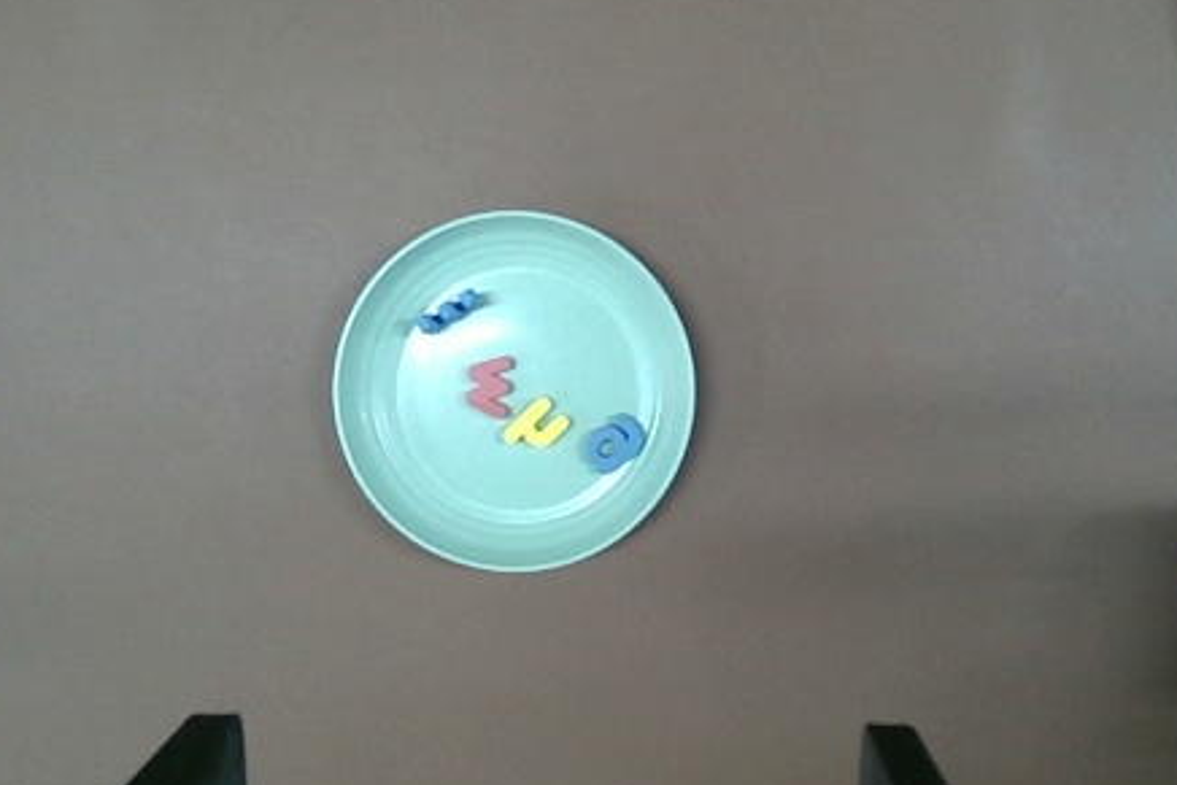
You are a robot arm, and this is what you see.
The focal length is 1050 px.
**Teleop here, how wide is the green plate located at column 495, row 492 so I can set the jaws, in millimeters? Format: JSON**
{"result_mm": 199}

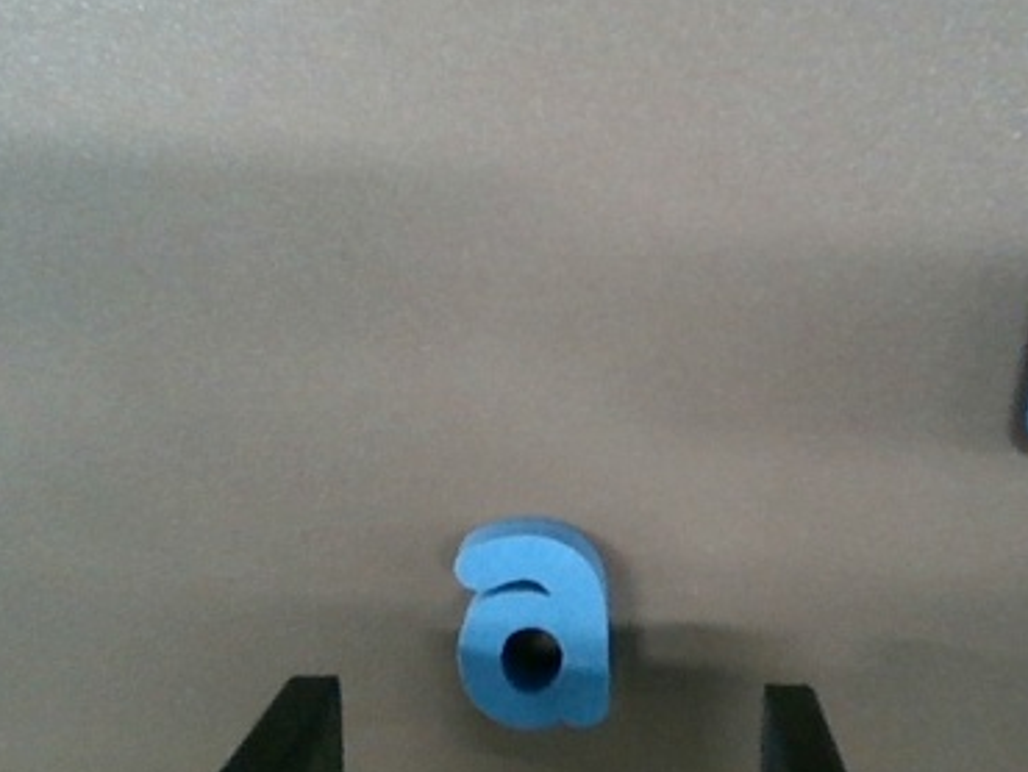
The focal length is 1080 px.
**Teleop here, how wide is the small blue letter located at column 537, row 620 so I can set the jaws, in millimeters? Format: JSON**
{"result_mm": 23}

